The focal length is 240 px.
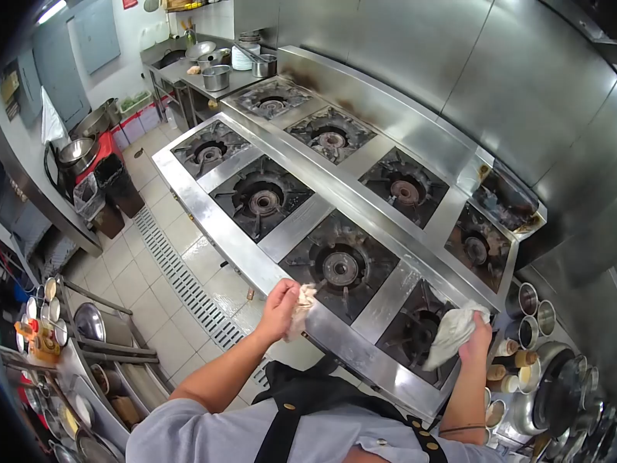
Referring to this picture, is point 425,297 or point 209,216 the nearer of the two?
point 425,297

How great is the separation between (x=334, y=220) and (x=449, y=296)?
510 mm

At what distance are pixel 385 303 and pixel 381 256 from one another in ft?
0.521

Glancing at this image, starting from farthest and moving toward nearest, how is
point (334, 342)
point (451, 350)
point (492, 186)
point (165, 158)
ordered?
point (165, 158) > point (492, 186) > point (334, 342) > point (451, 350)

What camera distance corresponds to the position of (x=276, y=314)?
1.435 ft

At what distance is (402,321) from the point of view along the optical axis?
27.41 inches

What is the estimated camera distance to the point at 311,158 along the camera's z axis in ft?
3.044

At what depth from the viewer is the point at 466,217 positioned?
82.2cm

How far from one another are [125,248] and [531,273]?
2790 mm

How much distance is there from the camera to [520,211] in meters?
0.706

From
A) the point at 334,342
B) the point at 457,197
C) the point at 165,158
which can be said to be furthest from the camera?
the point at 165,158

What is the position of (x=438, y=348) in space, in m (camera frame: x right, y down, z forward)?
(0.350, 0.328, 0.529)

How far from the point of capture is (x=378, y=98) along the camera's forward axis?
0.981 meters

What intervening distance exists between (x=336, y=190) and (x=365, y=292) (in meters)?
0.392

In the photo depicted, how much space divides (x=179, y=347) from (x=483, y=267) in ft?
5.884

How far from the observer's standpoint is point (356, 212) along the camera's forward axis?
0.864 meters

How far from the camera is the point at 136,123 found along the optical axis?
206.7 cm

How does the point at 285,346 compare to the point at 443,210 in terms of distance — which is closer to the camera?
the point at 443,210

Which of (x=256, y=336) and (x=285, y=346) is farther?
(x=285, y=346)

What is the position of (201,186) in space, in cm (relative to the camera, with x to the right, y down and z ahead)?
(-44.3, -17.9, 89.6)

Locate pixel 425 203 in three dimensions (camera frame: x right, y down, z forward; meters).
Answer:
(0.448, -0.110, 0.834)

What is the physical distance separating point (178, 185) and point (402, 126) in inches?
40.89

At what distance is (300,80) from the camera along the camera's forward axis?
1.136 meters
